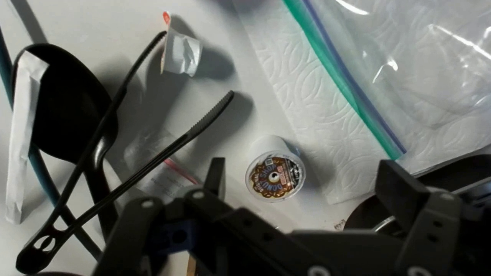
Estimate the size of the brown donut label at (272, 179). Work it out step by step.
Real size ≈ 3.9 cm
Edge pixels: (262, 196), (287, 158)
Apparent size = √((287 − 262)² + (196 − 158)²) = 45 px
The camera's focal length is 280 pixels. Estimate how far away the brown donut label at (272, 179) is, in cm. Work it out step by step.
Depth = focal length × real size / apparent size = 280 × 3.9 / 45 = 24.3 cm
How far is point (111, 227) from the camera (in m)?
0.262
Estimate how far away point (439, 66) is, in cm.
23.9
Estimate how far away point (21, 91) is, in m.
0.184
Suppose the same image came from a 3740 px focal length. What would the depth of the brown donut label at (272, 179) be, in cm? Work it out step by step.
Depth = focal length × real size / apparent size = 3740 × 3.9 / 45 = 324.1 cm
